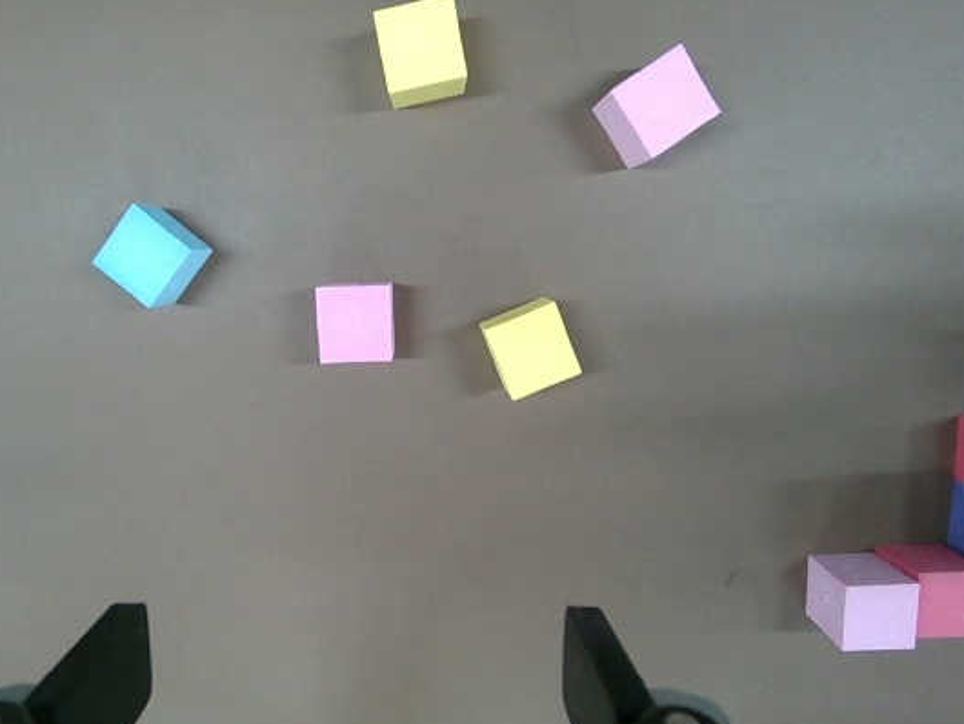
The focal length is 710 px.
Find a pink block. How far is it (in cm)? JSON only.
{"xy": [946, 573], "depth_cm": 59.3}
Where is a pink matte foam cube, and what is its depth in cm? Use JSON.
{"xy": [662, 100], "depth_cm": 52.5}
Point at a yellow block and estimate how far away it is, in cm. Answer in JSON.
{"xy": [421, 46], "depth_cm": 52.6}
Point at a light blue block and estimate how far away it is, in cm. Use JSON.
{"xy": [150, 255], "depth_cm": 56.5}
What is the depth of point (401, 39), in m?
0.53
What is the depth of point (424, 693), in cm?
69.4
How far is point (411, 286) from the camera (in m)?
0.62
